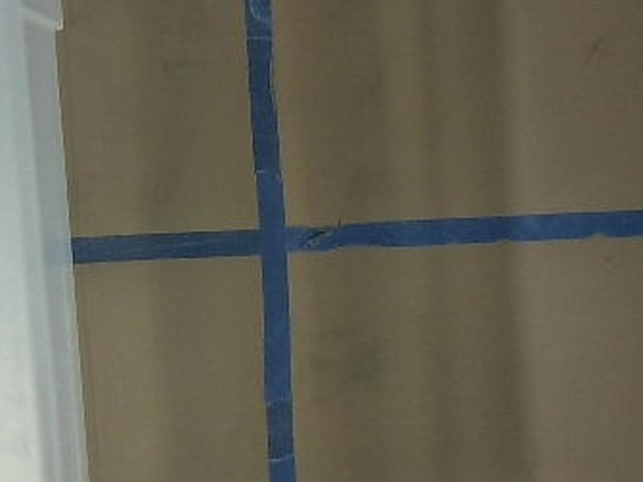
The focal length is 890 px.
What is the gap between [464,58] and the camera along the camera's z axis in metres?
0.329

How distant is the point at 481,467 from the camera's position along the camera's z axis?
0.346m

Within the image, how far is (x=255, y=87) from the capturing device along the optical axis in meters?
0.332

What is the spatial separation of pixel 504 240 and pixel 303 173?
0.262ft

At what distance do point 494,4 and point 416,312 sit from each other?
0.119 meters

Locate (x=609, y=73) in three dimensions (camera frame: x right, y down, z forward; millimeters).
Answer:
(107, -62, 328)

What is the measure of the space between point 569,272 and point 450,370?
0.058 m

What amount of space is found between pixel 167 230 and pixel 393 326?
0.306 feet

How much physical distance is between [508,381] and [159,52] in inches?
7.14

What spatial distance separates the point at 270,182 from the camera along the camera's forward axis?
336mm

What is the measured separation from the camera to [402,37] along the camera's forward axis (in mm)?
329

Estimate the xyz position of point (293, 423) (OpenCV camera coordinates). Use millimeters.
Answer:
(-11, 70, 346)

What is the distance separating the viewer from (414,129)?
1.091 feet

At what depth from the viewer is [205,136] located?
1.097ft

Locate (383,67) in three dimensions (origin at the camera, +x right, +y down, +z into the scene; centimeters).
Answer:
(2.3, -6.5, 33.0)

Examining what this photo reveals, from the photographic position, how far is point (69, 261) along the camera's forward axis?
0.340 meters

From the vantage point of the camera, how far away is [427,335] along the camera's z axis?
34.1 centimetres

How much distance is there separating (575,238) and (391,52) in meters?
0.098
